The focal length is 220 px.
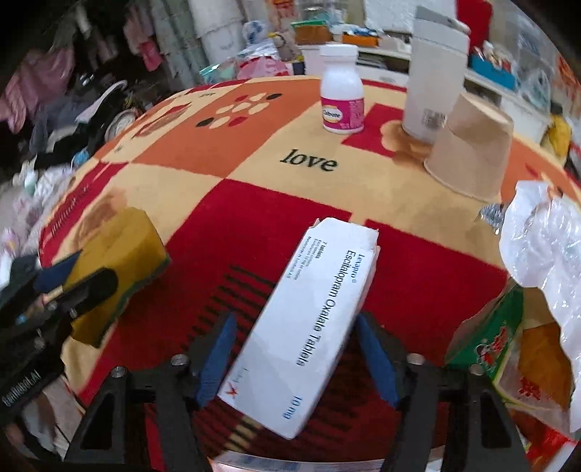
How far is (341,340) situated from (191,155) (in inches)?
10.46

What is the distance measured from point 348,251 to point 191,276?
10.8cm

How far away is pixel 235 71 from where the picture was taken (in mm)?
1436

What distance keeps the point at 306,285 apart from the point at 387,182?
11.7 centimetres

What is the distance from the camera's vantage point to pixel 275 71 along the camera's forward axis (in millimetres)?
1131

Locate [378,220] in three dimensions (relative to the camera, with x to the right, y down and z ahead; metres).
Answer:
(0.061, -0.026, 0.149)

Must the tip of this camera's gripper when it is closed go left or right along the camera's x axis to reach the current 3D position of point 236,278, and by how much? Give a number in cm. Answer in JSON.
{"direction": "left", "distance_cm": 3.7}

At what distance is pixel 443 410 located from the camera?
0.080m

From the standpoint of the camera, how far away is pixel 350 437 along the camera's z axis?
0.276 ft

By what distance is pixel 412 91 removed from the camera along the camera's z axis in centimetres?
16.6

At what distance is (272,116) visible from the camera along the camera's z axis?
26.2cm

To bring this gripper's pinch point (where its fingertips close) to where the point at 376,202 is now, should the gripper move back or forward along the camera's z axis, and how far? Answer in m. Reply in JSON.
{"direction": "forward", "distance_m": 0.029}

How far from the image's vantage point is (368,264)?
116 millimetres

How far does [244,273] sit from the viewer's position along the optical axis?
0.143 metres

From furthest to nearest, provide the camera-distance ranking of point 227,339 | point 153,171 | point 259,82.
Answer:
point 259,82 → point 153,171 → point 227,339

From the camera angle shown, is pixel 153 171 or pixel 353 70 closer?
pixel 353 70

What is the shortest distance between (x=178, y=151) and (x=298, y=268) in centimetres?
26.2

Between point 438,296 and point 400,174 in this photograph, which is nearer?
point 438,296

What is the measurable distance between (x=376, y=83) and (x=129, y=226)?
0.464 meters

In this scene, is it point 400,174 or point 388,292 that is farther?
point 400,174

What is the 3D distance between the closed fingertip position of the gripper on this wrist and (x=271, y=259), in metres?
0.042

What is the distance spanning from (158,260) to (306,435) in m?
0.130

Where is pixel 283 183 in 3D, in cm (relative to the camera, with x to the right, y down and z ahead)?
(-0.7, -6.3, 18.2)

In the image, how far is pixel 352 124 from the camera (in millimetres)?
208

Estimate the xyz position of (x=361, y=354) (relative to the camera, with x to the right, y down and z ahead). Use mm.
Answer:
(36, 51, 107)

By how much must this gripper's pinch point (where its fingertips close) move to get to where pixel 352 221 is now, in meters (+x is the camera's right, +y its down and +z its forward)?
(0.041, -0.062, 0.023)

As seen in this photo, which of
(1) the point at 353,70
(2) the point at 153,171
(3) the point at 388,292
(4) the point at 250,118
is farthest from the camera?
(4) the point at 250,118
